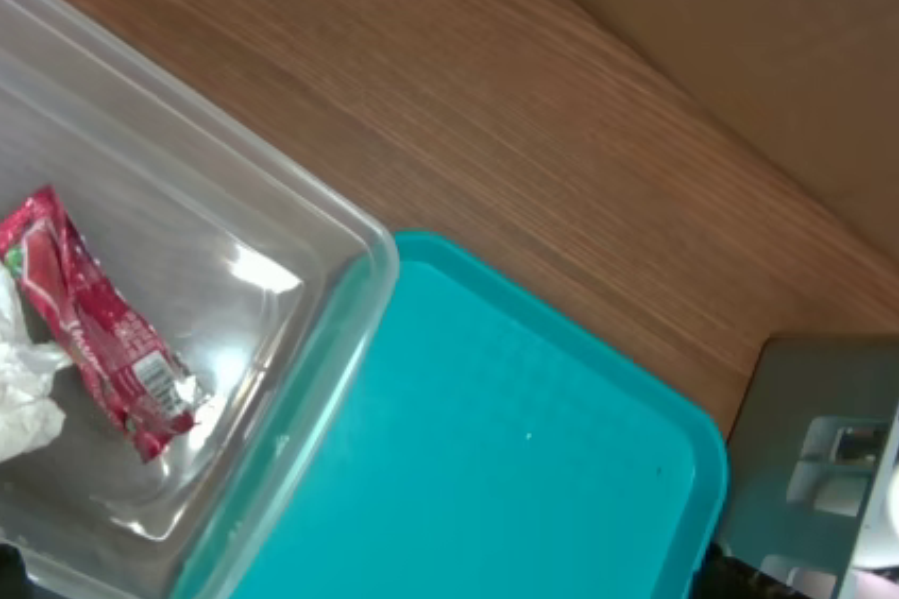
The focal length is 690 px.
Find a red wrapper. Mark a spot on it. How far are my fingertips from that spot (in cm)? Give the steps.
Where the fingertips would meet: at (358, 584), depth ~ 9.5 cm
Red wrapper: at (137, 379), depth ~ 32.1 cm
Forward = object depth - fingertip depth = 32.1 - 9.5 = 22.6 cm
Right of the fingertips ~ -10.5 cm
Down from the fingertips ~ -1.6 cm
Straight-line distance = sqrt(forward**2 + right**2 + down**2) = sqrt(22.6**2 + (-10.5)**2 + (-1.6)**2) = 25.0 cm
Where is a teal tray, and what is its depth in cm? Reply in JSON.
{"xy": [462, 591], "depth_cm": 40.7}
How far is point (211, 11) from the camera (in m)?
0.381
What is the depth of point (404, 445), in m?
0.402
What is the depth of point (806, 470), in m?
0.432
